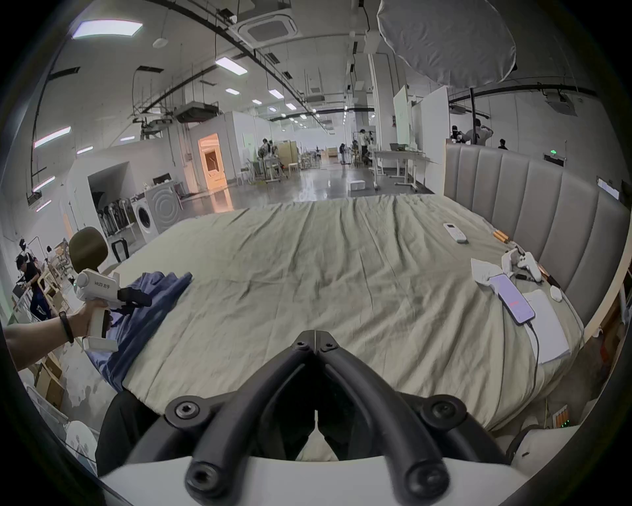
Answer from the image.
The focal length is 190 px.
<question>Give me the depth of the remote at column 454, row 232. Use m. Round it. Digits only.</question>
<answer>0.6</answer>
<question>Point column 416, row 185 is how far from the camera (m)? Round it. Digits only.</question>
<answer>3.3</answer>
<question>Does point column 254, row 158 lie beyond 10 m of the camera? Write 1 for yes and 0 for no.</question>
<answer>0</answer>
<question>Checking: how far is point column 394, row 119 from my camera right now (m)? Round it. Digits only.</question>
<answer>4.4</answer>
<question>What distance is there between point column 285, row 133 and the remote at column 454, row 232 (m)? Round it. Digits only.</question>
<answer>7.7</answer>
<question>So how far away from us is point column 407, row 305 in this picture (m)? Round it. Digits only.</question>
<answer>0.4</answer>
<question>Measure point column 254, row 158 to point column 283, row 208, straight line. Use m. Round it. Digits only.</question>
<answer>7.1</answer>
